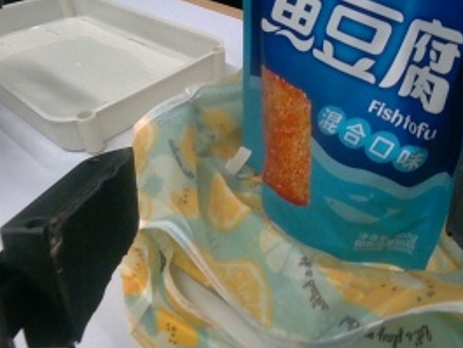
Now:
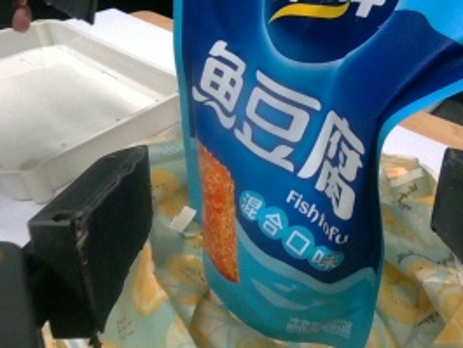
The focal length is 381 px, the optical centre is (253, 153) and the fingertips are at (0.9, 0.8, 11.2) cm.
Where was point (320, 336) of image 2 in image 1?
[383, 255]
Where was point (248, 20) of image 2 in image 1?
out of view
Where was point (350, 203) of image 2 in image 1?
[443, 96]
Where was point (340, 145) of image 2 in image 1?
[430, 45]
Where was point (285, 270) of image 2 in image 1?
[365, 178]
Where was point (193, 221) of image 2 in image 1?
[246, 164]
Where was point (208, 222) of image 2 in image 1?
[276, 151]
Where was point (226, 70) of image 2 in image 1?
out of view
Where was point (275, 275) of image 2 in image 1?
[352, 186]
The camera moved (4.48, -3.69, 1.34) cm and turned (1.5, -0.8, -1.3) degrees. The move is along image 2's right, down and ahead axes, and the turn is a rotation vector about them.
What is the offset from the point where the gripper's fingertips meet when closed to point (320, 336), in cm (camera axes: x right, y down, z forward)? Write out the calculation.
In image 1: (383, 255)
Lens distortion: small
Without the rotation = (383, 255) rotated by (-1.5, 0.8, 1.3) degrees = (387, 269)
Disparity in x = 387 - 320 = 67 px
Pixels from centre = 387 - 253 = 134 px
Depth = (focal length * move right - pixels from centre * move ahead) / disparity = (381 * 4.48 - 134 * 1.34) / 67 = (1706.88 - 179.56) / 67 = 1527.32 / 67 = 22.8 cm
Right of the camera = (x - centre x) * depth / focal length = (320 - 253) * 22.8 / 381 = 4.0 cm
Down from the camera = (y - centre y) * depth / focal length = (336 - 153) * 22.8 / 381 = 11.0 cm
Offset = (right, down, depth) - fingertips = (4.0, 11.0, 22.8) - (0.9, 0.8, 11.2) = (3.1, 10.2, 11.6) cm
Between the fingers? no
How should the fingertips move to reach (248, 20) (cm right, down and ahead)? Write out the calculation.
In image 1: out of view, so can't triangulate
Depth: about 17.8 cm
Right of the camera = (x - centre x) * depth / focal length = (248 - 253) * 17.8 / 381 = -0.2 cm
Down from the camera = (y - centre y) * depth / focal length = (20 - 153) * 17.8 / 381 = -6.2 cm
Offset = (right, down, depth) - fingertips = (-0.2, -6.2, 17.8) - (0.9, 0.8, 11.2) = (-1.1, -7.0, 6.6) cm
Between the fingers? no
